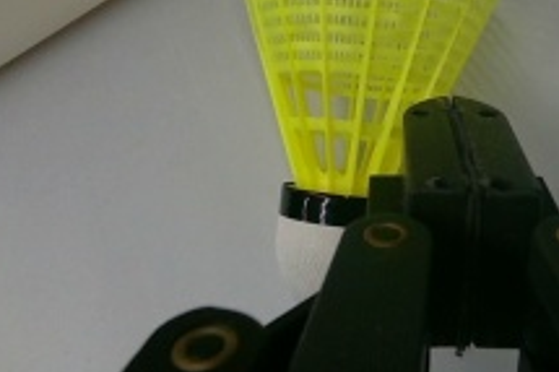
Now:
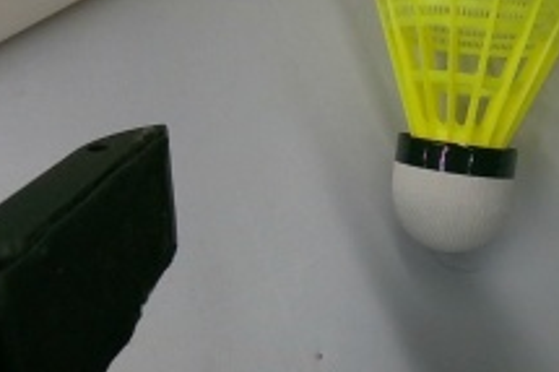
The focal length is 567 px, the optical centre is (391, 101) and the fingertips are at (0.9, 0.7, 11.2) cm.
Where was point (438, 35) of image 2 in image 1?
[313, 80]
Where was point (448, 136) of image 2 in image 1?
[330, 186]
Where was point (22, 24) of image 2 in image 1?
out of view
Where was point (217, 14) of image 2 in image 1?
[131, 74]
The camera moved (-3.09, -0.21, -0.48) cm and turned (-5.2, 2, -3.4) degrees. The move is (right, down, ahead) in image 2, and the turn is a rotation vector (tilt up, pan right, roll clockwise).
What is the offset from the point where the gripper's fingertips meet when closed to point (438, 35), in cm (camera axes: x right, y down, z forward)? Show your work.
Same point in image 1: (313, 80)
Lens distortion: small
With the camera's turn undone = (313, 80) rotated by (5.2, -2, 3.4) degrees = (295, 23)
Parallax in x = 295 - 438 = -143 px
Pixels from centre = 295 - 391 = -96 px
Depth = (focal length * move right - pixels from centre * move ahead) / parallax = (567 * (-3.09) - (-96) * (-0.48)) / (-143) = (-1752.03 - 46.08) / (-143) = -1798.11 / (-143) = 12.6 cm
Right of the camera = (x - centre x) * depth / focal length = (438 - 391) * 12.6 / 567 = 1.0 cm
Down from the camera = (y - centre y) * depth / focal length = (35 - 101) * 12.6 / 567 = -1.5 cm
Offset = (right, down, depth) - fingertips = (1.0, -1.5, 12.6) - (0.9, 0.7, 11.2) = (0.1, -2.2, 1.4) cm
Is that point where the fingertips would close? no
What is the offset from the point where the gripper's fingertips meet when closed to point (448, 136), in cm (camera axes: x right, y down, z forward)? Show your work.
Same point in image 1: (330, 186)
Lens distortion: small
With the camera's turn undone = (330, 186) rotated by (5.2, -2, 3.4) degrees = (307, 130)
Parallax in x = 307 - 448 = -141 px
Pixels from centre = 307 - 391 = -84 px
Depth = (focal length * move right - pixels from centre * move ahead) / parallax = (567 * (-3.09) - (-84) * (-0.48)) / (-141) = (-1752.03 - 40.32) / (-141) = -1792.35 / (-141) = 12.7 cm
Right of the camera = (x - centre x) * depth / focal length = (448 - 391) * 12.7 / 567 = 1.3 cm
Down from the camera = (y - centre y) * depth / focal length = (136 - 101) * 12.7 / 567 = 0.8 cm
Offset = (right, down, depth) - fingertips = (1.3, 0.8, 12.7) - (0.9, 0.7, 11.2) = (0.4, 0.1, 1.5) cm
Is that point where the fingertips would close? maybe
